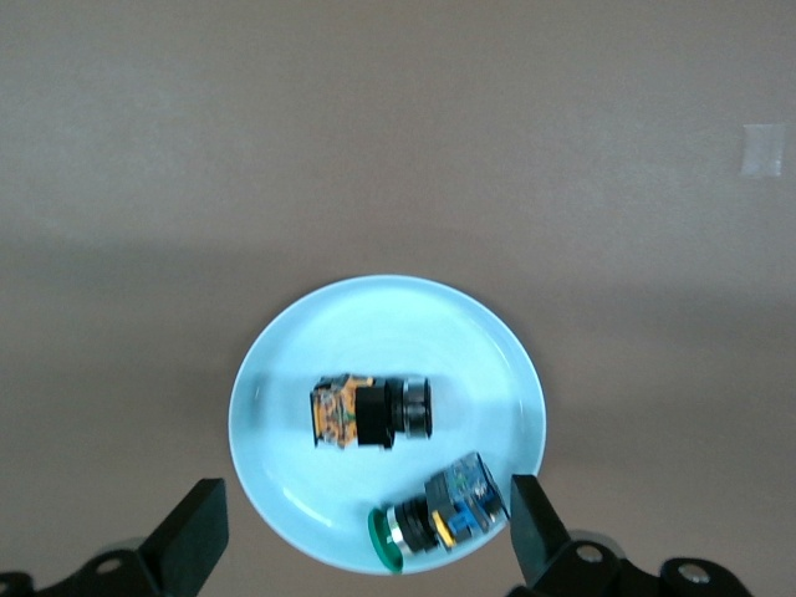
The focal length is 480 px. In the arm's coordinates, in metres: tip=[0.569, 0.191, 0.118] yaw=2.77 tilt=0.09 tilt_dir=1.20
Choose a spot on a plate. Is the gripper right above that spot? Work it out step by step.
Plate: at (402, 326)
Going straight down, the gripper lands at: (383, 378)
Error right in the picture ≈ 0.011 m
Error up in the picture ≈ 0.026 m
Picture right, in the arm's axes = (cos(yaw), sin(yaw)) = (cos(2.77), sin(2.77)) = (-0.932, 0.363)
Picture up, in the arm's axes = (-sin(yaw), cos(yaw)) = (-0.363, -0.932)
Move = error right × picture right + error up × picture up = 0.011 × (-0.932, 0.363) + 0.026 × (-0.363, -0.932) = (-0.020, -0.020) m
New position = tip + move = (0.569, 0.191) + (-0.020, -0.020) = (0.549, 0.171) m
Length of the move = √((-0.020)² + (-0.020)²) = 0.028 m
Lined up (within 0.02 m)? 0.028 ≥ 0.02, so no
